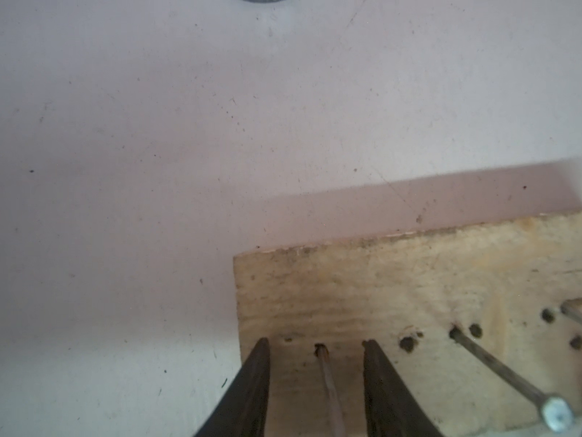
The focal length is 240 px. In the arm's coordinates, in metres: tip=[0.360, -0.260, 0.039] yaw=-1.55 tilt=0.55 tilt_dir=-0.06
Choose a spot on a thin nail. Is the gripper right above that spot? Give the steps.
Thin nail: at (326, 379)
Going straight down, the gripper lands at: (314, 353)
Error right in the image ≈ 0.005 m
Error up in the image ≈ -0.007 m
Image right, in the arm's axes = (cos(yaw), sin(yaw)) = (cos(-1.55), sin(-1.55)) = (0.021, -1.000)
Image up, in the arm's axes = (-sin(yaw), cos(yaw)) = (1.000, 0.021)
Move = error right × image right + error up × image up = 0.005 × (0.021, -1.000) + (-0.007) × (1.000, 0.021) = (-0.007, -0.005) m
Target = tip + move = (0.360, -0.260) + (-0.007, -0.005) = (0.353, -0.265) m
Distance to move = √((-0.007)² + (-0.005)²) = 0.009 m
Lined up (within 0.02 m)? 0.009 < 0.02, so yes
